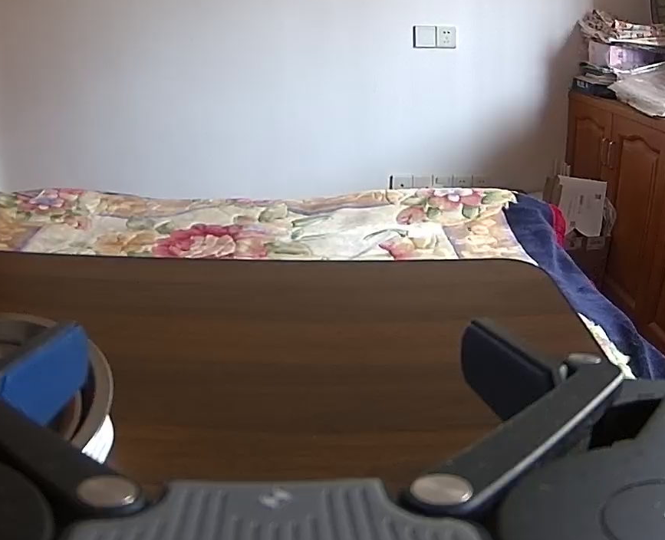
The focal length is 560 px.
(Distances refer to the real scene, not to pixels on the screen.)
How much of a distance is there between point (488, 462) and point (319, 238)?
1235 mm

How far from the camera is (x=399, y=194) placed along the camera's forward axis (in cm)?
147.9

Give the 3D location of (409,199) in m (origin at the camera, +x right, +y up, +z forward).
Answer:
(0.202, 0.180, 1.467)

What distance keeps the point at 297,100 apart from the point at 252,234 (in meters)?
0.96

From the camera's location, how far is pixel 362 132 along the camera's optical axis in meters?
2.16

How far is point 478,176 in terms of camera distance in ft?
7.30

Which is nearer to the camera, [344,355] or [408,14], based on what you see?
[344,355]

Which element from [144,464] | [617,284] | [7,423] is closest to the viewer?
[7,423]

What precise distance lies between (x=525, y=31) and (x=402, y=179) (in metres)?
0.78

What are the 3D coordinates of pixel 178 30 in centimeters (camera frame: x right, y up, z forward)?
(-58.2, 90.8, 197.7)

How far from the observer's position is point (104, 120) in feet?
6.91

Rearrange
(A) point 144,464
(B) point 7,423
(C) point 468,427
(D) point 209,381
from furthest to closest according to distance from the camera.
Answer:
(D) point 209,381 → (C) point 468,427 → (A) point 144,464 → (B) point 7,423

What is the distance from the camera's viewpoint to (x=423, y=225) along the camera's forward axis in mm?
1367

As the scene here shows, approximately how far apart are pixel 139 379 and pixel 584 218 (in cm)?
188.2

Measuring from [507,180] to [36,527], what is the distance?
7.654 ft

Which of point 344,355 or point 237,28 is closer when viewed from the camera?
point 344,355

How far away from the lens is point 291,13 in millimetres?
1966

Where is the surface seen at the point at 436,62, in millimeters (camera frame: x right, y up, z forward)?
(410, 779, 2048)

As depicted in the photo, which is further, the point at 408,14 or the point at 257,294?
the point at 408,14

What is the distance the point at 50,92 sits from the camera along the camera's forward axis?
6.717 ft

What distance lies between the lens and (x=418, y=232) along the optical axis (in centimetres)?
133.5

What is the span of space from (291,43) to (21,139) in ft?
4.01

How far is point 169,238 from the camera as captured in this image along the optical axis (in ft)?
4.22
